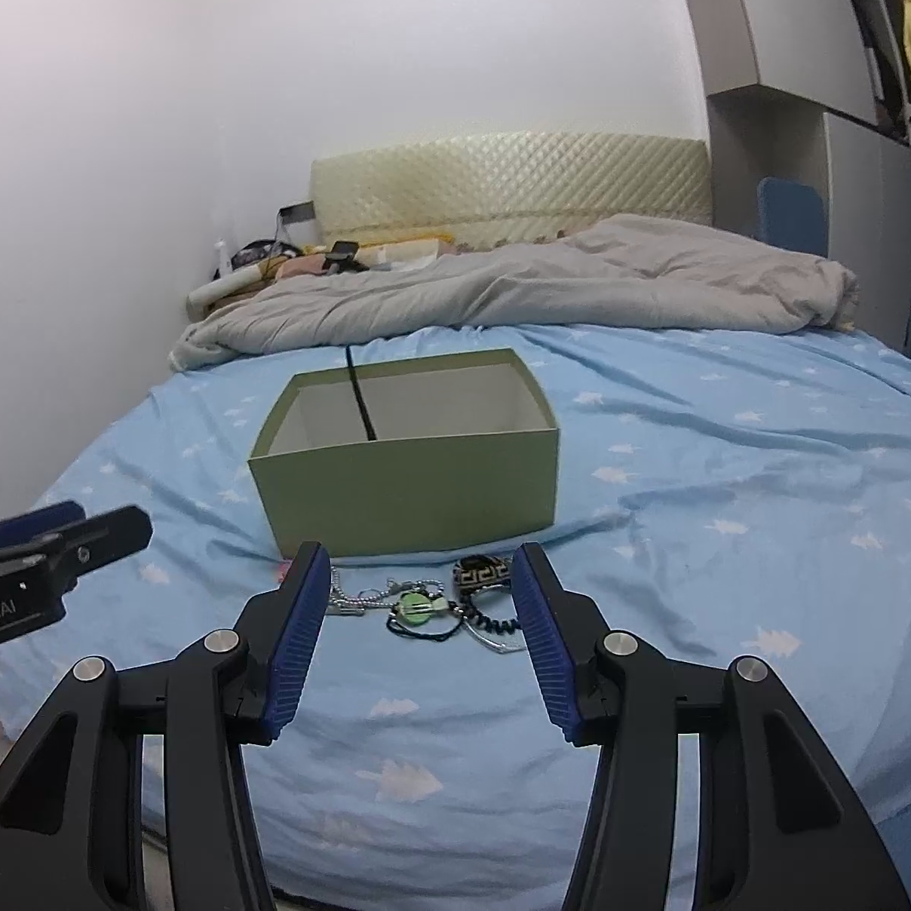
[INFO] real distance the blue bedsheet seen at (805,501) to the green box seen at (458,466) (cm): 36
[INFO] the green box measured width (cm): 23
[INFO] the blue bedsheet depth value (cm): 34
